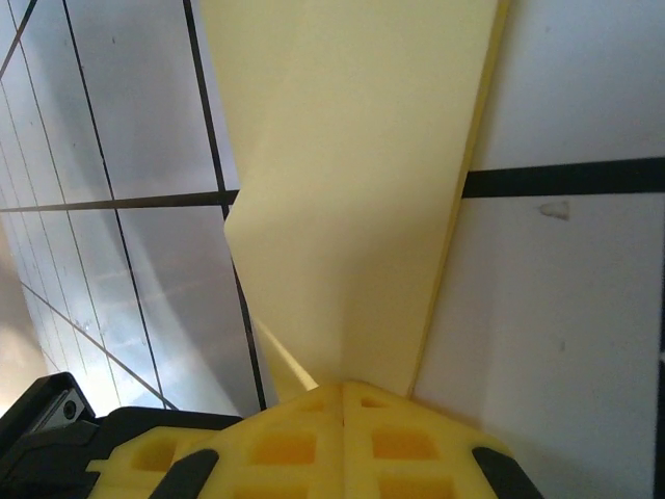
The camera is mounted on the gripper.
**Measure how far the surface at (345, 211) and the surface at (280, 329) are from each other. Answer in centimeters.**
roughly 4.1cm

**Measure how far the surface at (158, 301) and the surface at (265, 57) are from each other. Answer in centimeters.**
roughly 12.7cm

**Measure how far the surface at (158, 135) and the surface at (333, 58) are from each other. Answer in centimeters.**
roughly 8.7cm

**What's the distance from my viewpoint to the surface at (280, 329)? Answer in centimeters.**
roughly 10.4cm

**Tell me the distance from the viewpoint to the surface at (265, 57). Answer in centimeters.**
roughly 8.3cm

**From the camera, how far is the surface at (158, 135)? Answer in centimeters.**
roughly 13.5cm

